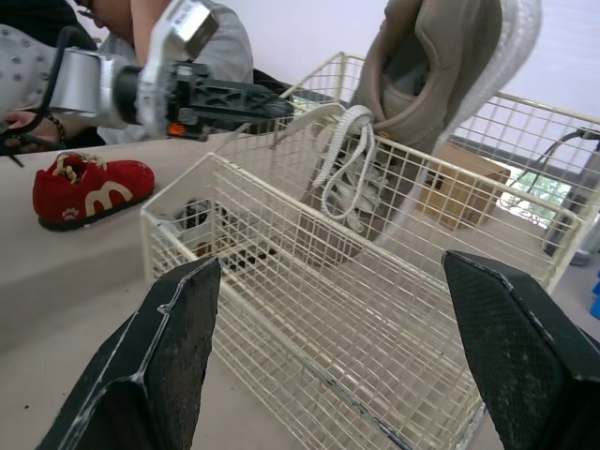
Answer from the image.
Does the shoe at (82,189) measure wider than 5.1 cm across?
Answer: yes
